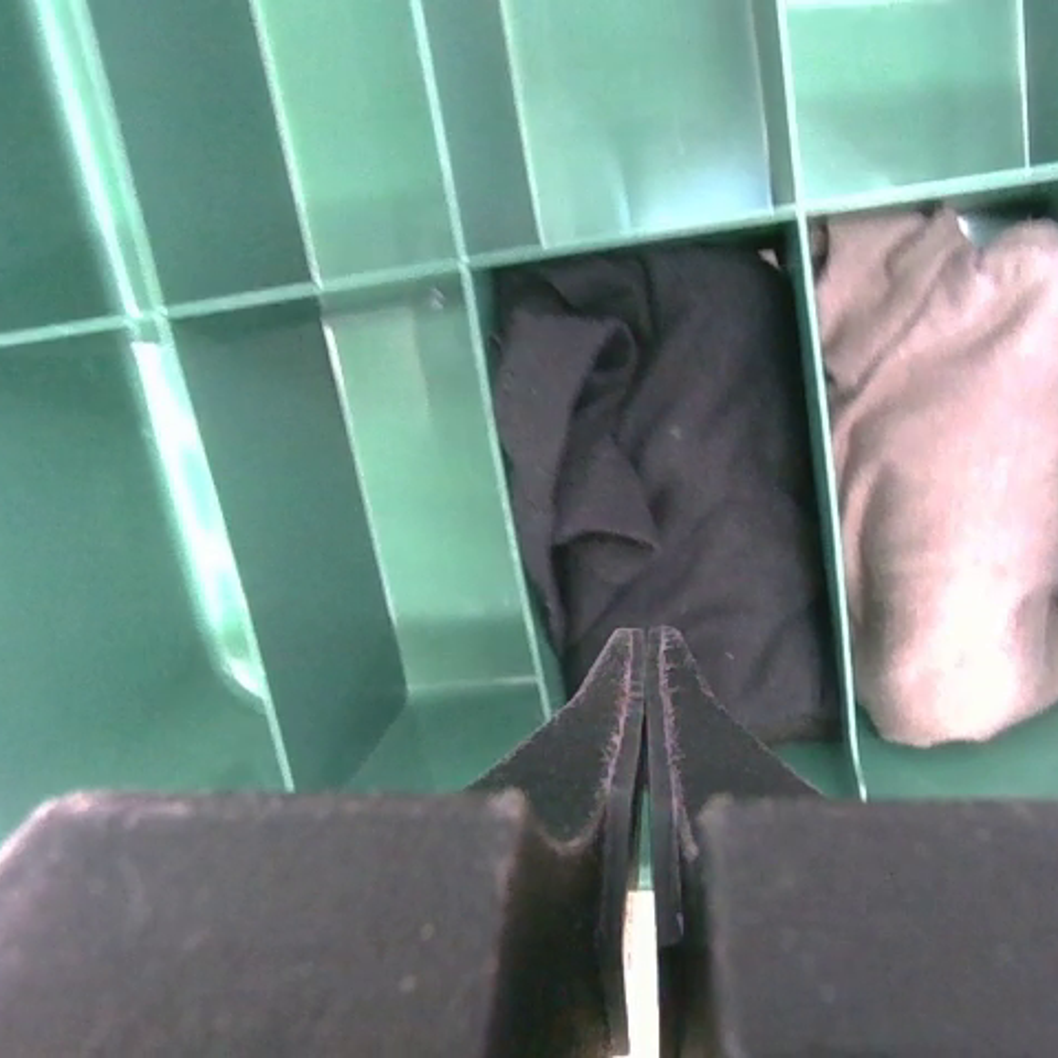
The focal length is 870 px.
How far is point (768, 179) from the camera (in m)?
0.205
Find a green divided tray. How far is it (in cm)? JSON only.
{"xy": [241, 214], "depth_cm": 19.6}
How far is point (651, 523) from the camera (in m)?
0.163
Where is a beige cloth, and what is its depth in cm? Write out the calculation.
Position in the image: (959, 347)
Edge pixels: (953, 212), (998, 731)
Span in the image = sqrt((998 - 953)^2 + (731 - 212)^2) = 521 px
Physical span ≈ 10.3 cm
Depth = focal length * physical span / span in the image = 870 * 10.3 / 521 = 17.2 cm
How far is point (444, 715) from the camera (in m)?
0.242
